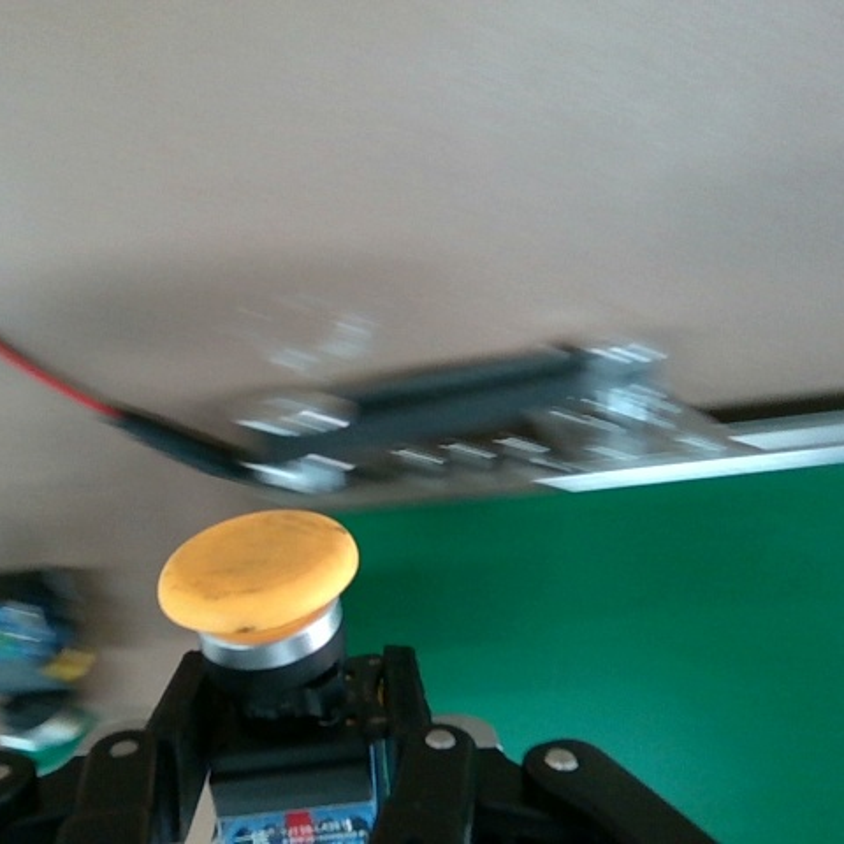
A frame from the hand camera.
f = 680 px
Check whether the yellow-capped button located at (257,575) measures more than 8.2 centimeters from side to side.

no

depth of the yellow-capped button located at (257,575)

12.6 centimeters

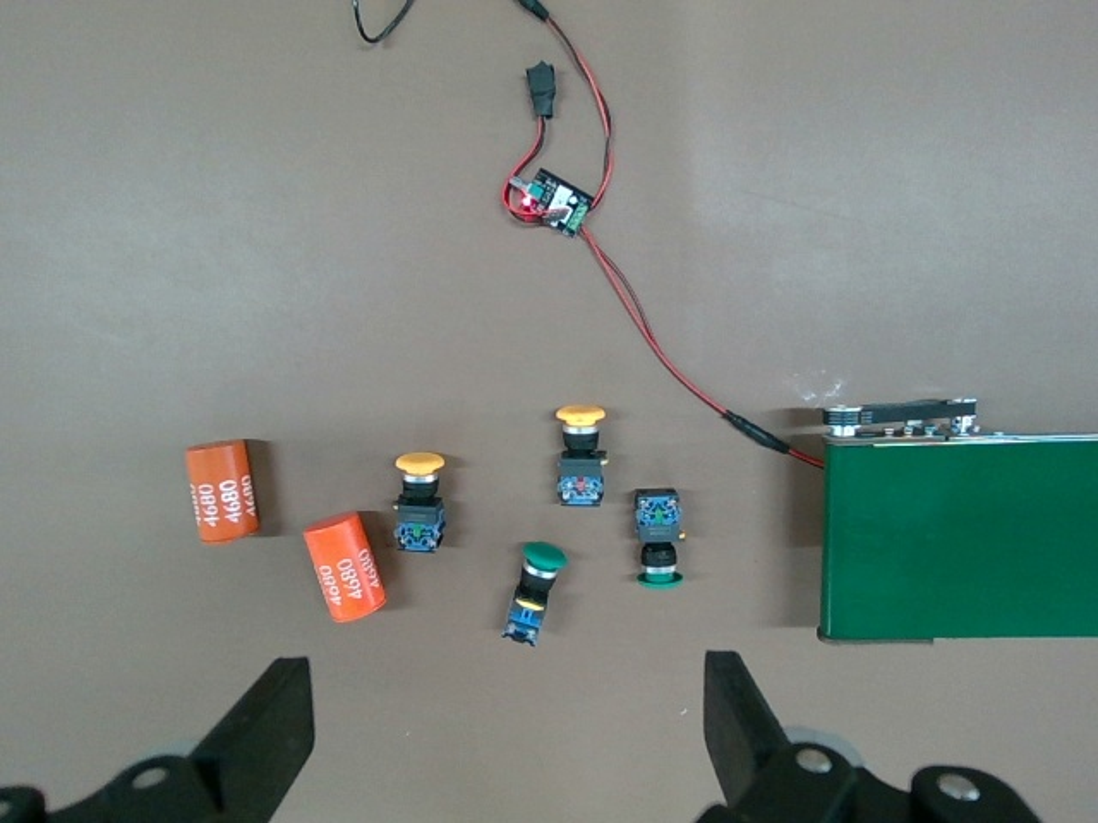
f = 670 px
depth of the yellow-capped button located at (417,463)

53.7 centimeters

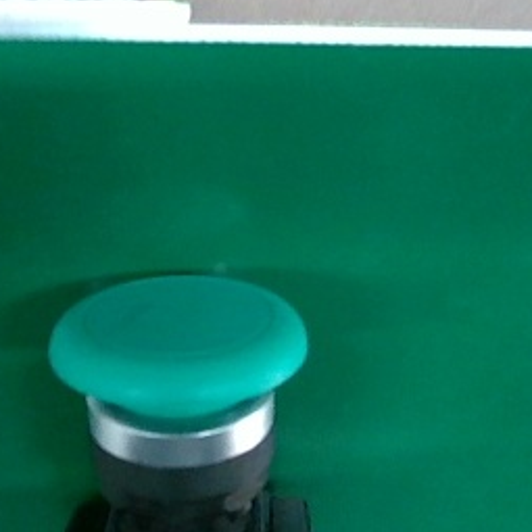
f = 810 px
depth of the green-capped button located at (174,347)

12.1 centimeters

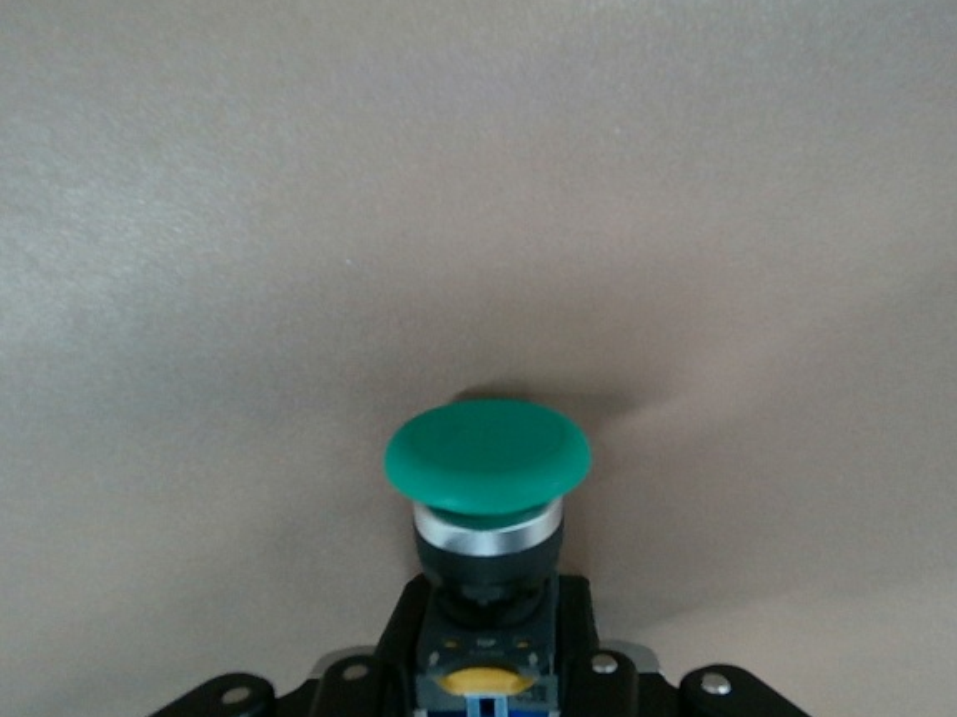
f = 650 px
depth of the green-capped button located at (483,458)

11.9 centimeters

